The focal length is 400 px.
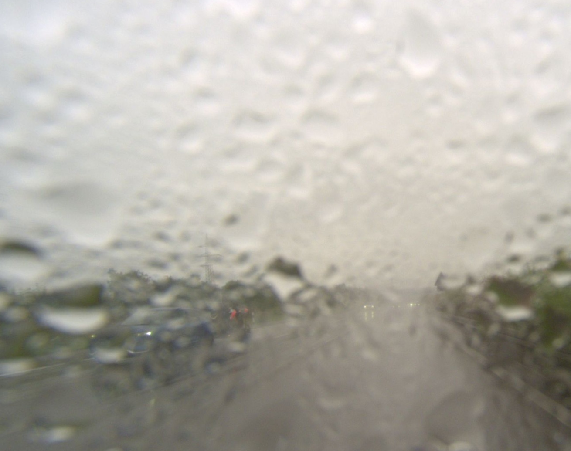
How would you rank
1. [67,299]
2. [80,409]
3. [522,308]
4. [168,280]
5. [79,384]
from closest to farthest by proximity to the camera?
[522,308], [80,409], [79,384], [67,299], [168,280]

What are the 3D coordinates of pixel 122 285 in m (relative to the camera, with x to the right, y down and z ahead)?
(-10.71, 4.43, 31.47)

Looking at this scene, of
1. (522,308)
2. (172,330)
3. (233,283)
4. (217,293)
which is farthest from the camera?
(233,283)

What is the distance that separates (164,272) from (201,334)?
22.6m

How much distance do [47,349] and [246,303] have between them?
31.6m

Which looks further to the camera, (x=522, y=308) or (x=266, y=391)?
(x=266, y=391)

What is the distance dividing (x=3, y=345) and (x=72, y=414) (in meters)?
15.8

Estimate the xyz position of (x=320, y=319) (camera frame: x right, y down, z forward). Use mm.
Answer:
(2650, 6900, 29468)

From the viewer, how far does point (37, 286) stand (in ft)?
85.9

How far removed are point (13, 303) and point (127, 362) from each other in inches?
502

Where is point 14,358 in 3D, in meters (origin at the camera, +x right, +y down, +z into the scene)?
(-9.43, 5.05, 16.98)

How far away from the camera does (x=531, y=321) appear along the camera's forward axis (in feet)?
21.9

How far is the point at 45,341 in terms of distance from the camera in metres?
22.0

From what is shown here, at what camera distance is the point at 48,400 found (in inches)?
342

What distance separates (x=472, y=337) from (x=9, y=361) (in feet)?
55.9

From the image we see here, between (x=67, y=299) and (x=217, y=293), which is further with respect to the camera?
(x=217, y=293)

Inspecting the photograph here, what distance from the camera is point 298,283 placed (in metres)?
72.8

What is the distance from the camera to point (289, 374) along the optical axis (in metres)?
9.38

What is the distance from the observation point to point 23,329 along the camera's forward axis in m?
22.8

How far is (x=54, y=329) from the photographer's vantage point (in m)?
23.9

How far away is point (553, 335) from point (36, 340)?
22.9 m

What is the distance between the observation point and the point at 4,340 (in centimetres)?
2102
